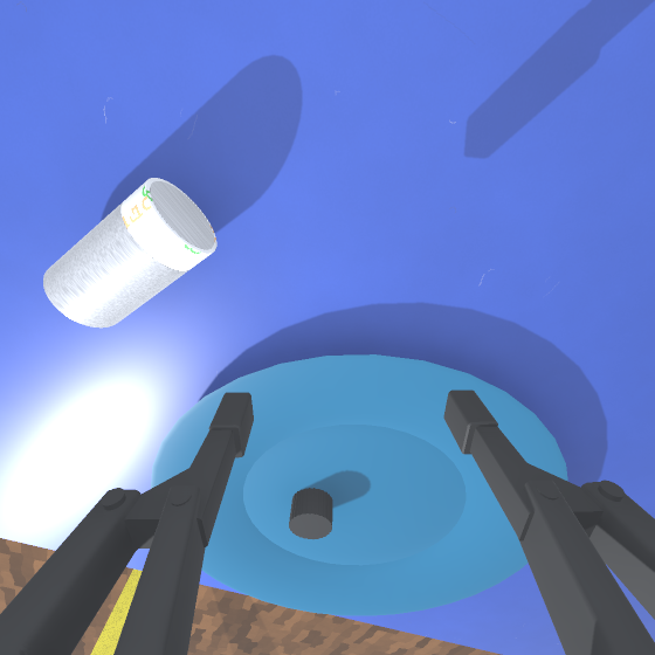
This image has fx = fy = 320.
The estimated depth of the plate at pixel [374, 480] from the camera is 21.2 cm.
The estimated depth of the battery at pixel [130, 255] from the camera is 11.6 cm.
The estimated depth of pixel [557, 419] from the camera is 18.8 cm.
